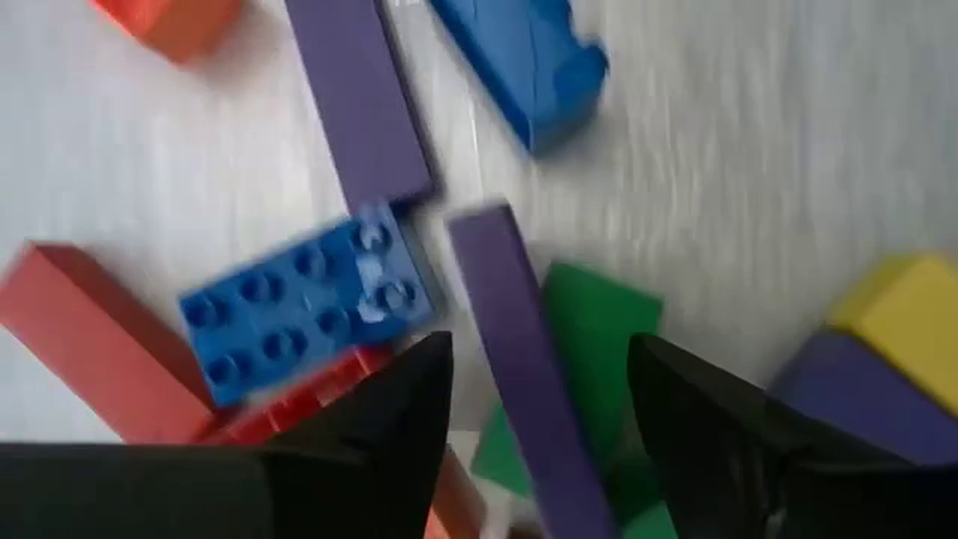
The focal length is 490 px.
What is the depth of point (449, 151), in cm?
14.2
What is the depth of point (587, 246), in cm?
13.8
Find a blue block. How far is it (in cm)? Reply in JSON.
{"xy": [331, 297], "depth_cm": 12.3}
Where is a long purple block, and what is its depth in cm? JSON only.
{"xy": [487, 238], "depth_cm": 10.2}
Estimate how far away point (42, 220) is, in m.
0.15
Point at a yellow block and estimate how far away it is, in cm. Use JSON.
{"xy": [895, 312], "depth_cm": 11.5}
